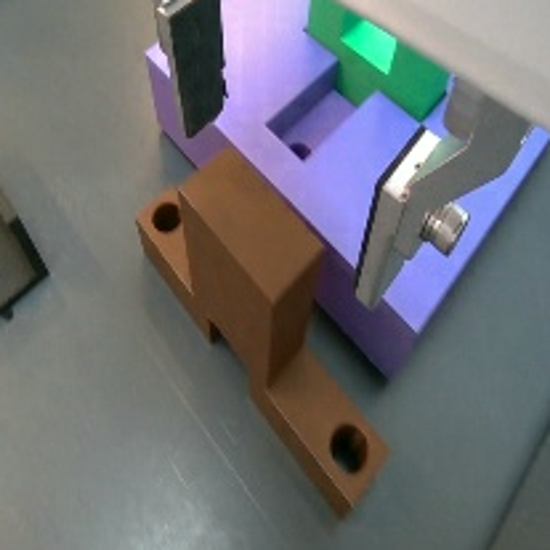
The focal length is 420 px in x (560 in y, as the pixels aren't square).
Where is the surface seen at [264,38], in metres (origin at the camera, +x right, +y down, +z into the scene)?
(-0.008, -0.129, 0.299)

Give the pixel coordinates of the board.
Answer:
(468, 224)

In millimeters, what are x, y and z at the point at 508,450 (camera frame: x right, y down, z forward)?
(134, 76, 243)

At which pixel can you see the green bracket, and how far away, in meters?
(365,46), 0.285 meters

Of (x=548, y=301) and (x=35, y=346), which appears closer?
(x=35, y=346)

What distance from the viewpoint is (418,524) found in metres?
0.223

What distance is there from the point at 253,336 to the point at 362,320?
0.075 meters

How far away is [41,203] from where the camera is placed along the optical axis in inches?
11.57

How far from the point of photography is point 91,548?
20.7 centimetres

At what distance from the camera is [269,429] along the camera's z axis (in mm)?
239

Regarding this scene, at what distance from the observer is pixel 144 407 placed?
0.783 feet

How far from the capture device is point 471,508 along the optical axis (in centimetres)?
22.8

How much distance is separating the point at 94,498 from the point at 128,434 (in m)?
0.030

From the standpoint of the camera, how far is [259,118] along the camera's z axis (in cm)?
26.5

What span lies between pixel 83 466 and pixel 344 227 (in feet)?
0.575

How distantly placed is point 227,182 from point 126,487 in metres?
0.137

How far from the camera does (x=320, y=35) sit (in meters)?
0.298

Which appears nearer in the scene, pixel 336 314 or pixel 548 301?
pixel 336 314

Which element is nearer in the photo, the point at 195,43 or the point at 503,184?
the point at 195,43
